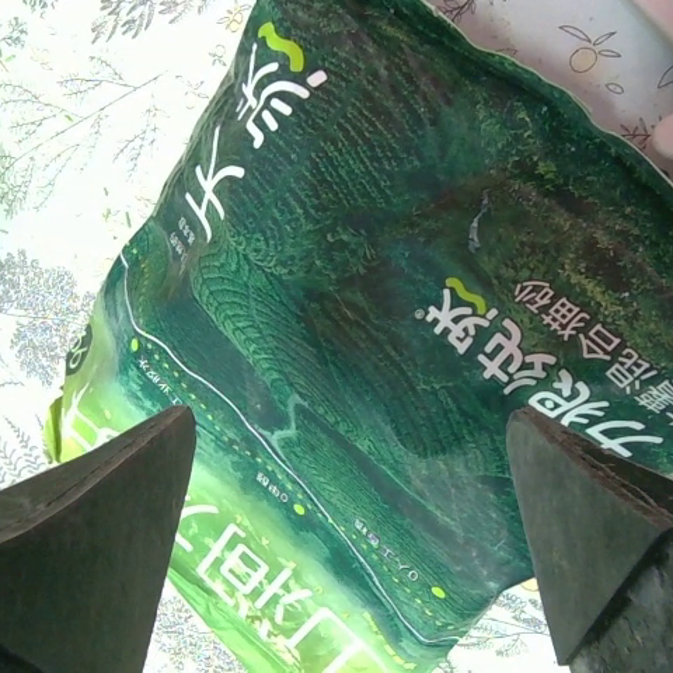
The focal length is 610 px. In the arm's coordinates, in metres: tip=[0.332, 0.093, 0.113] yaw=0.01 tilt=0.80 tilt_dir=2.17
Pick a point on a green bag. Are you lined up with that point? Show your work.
Green bag: at (419, 260)
Where the gripper would land if it went straight down: (396, 389)
Offset right in the image: about 0.000 m
Offset up in the image: about 0.035 m
Image right, in the arm's axes = (cos(yaw), sin(yaw)) = (cos(0.01), sin(0.01)) = (1.000, 0.010)
Image up, in the arm's axes = (-sin(yaw), cos(yaw)) = (-0.010, 1.000)
Move = offset right * image right + offset up * image up = 0.000 * (1.000, 0.010) + 0.035 * (-0.010, 1.000) = (0.000, 0.035) m
Target = tip + move = (0.332, 0.093) + (0.000, 0.035) = (0.332, 0.128) m
Length of the move = sqrt(0.000^2 + 0.035^2) = 0.035 m
Lined up (within 0.02 m)? 0.035 >= 0.02, so no
